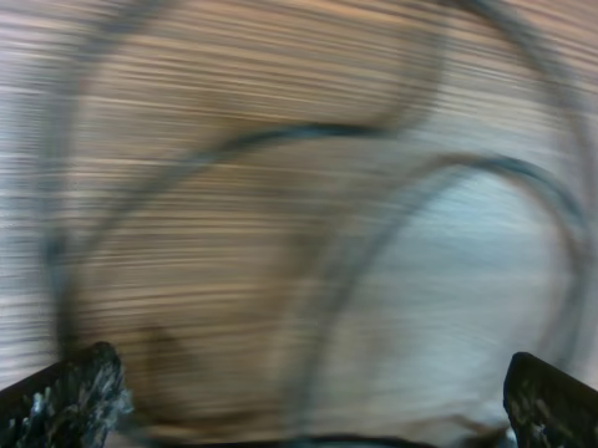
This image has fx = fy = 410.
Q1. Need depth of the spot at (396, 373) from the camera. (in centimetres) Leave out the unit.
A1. 14.8

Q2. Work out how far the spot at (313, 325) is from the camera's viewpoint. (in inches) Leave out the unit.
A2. 5.2

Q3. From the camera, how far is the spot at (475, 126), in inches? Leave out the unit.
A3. 5.6

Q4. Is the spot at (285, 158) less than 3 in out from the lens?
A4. No.

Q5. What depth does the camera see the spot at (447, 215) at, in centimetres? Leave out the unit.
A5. 14.5

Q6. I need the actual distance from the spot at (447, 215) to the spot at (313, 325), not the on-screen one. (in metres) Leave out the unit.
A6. 0.063

